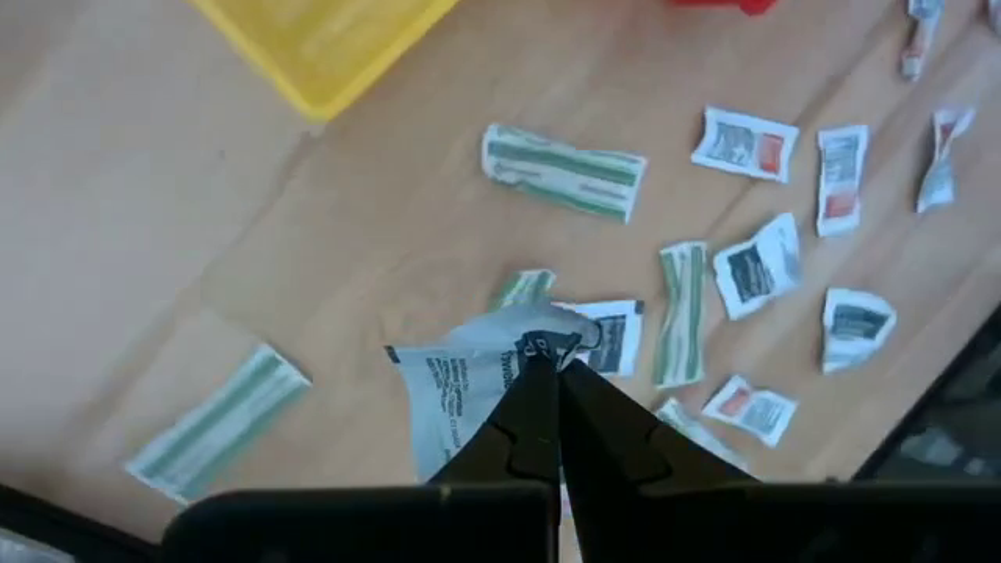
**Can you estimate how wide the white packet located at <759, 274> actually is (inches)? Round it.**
2 inches

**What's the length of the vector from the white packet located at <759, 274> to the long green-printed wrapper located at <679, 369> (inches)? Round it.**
3 inches

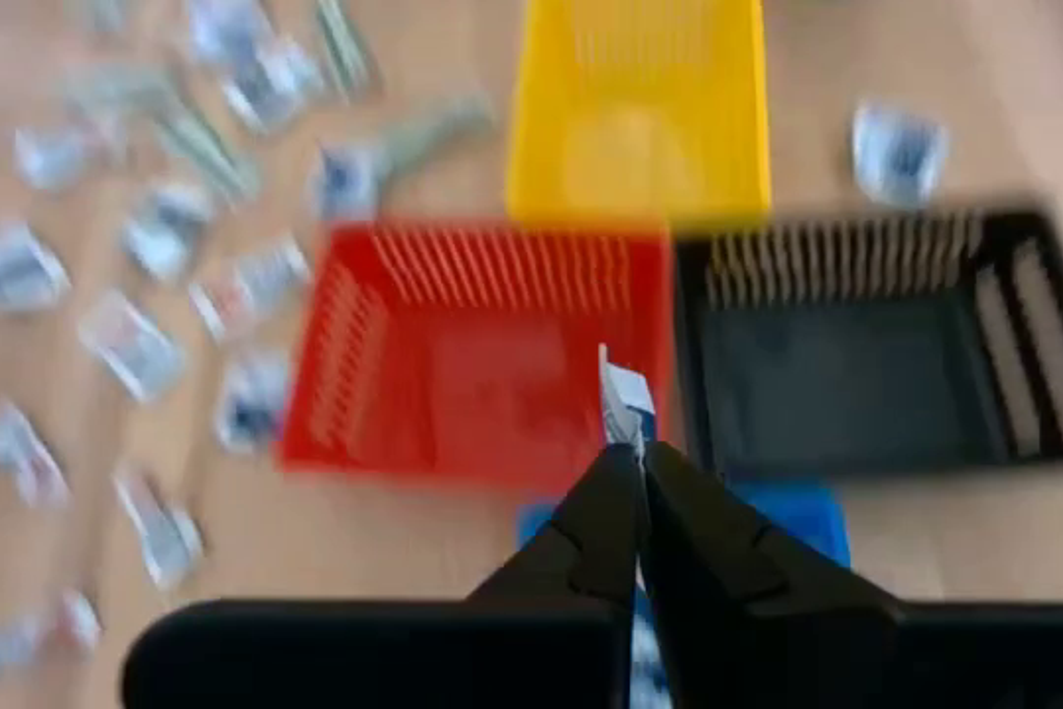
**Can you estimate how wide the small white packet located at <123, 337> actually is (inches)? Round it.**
1 inch

